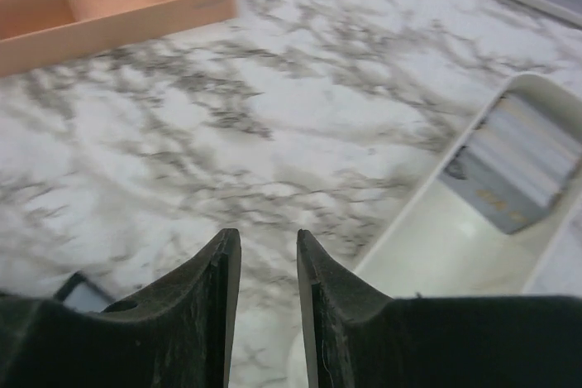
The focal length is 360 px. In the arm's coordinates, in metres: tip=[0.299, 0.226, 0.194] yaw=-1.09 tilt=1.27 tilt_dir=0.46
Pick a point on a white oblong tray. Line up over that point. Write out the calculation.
White oblong tray: pixel (439, 255)
Going straight down, the gripper lands at: (264, 292)
Offset right in the image ≈ 0.162 m
Offset up in the image ≈ 0.033 m
Image right, in the arm's axes = (cos(yaw), sin(yaw)) = (cos(-1.09), sin(-1.09)) = (0.462, -0.887)
Image up, in the arm's axes = (-sin(yaw), cos(yaw)) = (0.887, 0.462)
Move = offset right · image right + offset up · image up = 0.162 · (0.462, -0.887) + 0.033 · (0.887, 0.462) = (0.104, -0.128) m
New position = tip + move = (0.299, 0.226) + (0.104, -0.128) = (0.403, 0.098) m
Distance to move = √(0.104² + (-0.128)²) = 0.165 m
Lined up already (within 0.02 m)? 0.165 ≥ 0.02, so no
